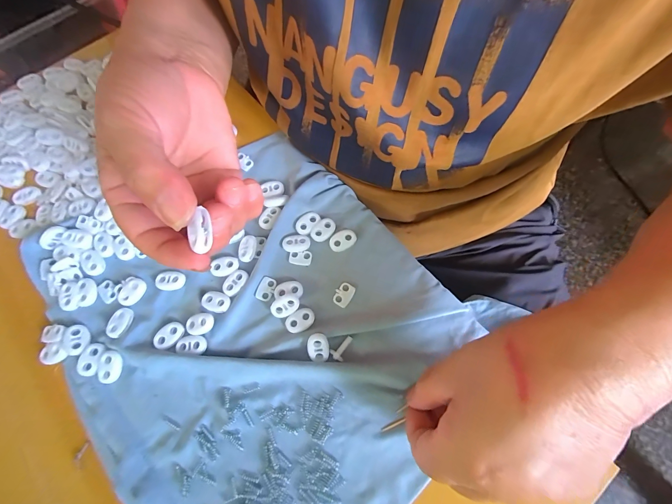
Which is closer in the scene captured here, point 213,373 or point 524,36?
point 524,36

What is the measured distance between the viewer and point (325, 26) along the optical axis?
6.17 inches

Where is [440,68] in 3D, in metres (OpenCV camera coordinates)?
(0.059, -0.102, 0.163)

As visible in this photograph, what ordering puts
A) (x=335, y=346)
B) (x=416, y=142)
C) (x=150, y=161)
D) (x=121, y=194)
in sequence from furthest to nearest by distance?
(x=335, y=346), (x=416, y=142), (x=121, y=194), (x=150, y=161)

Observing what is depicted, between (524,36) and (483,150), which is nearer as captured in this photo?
(524,36)

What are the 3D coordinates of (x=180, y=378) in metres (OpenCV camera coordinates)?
(-0.112, 0.091, 0.210)

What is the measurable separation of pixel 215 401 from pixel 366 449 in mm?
109

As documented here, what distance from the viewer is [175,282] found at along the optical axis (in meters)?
0.23

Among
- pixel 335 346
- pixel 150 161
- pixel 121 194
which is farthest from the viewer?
pixel 335 346

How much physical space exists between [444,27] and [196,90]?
138 millimetres

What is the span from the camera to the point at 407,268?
0.763ft

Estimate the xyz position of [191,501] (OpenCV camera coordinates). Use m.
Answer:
(-0.094, 0.162, 0.189)

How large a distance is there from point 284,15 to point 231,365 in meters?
0.23

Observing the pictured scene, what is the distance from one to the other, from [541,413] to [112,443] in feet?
0.85

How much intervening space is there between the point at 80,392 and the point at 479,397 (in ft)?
0.86

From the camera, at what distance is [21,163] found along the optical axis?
10.30 inches

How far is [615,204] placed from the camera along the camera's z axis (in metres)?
0.87

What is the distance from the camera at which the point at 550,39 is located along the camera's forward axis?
0.14 m

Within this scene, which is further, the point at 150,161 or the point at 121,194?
the point at 121,194

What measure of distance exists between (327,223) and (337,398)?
13.2 cm

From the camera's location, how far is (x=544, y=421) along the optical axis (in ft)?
0.39

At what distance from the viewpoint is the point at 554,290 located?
0.977ft

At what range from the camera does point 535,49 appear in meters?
0.14
